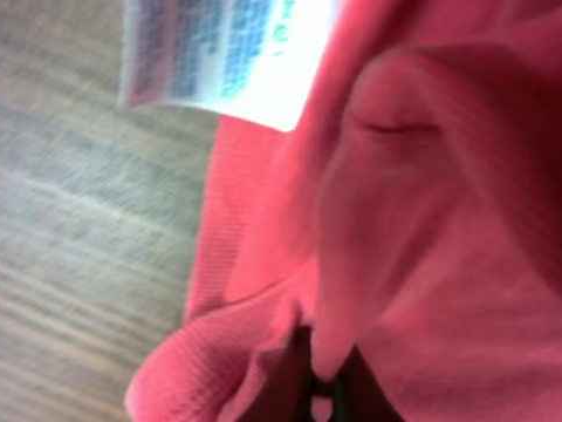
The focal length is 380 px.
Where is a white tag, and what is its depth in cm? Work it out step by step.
Position in the image: (223, 54)
Edges: (124, 57), (317, 65)
Span in pixels = sqrt((317 - 124)^2 + (65 - 57)^2) = 193 px
Real span ≈ 4.0 cm
Distance = focal length * real span / span in pixels = 380 * 4.0 / 193 = 7.9 cm
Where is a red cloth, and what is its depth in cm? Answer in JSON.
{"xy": [459, 226], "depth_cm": 9.0}
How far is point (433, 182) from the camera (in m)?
0.087
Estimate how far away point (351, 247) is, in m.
0.092
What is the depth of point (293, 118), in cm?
8.1
